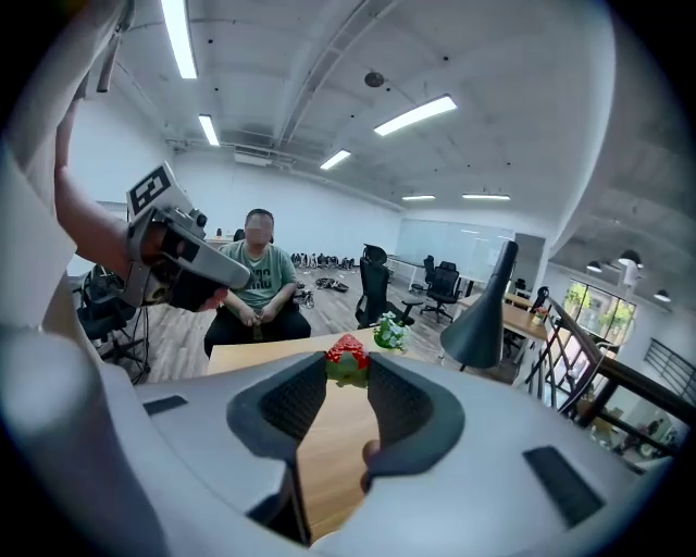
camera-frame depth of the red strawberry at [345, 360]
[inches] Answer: 3.9 inches, roughly.
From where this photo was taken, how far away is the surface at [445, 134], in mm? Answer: Depth: 2340 millimetres.
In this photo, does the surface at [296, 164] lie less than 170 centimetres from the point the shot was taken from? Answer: No.
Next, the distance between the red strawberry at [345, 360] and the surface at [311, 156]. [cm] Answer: Estimated: 528.5 centimetres.
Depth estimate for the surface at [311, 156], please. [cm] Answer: About 398.0 centimetres.
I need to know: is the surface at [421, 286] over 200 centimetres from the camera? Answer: Yes.
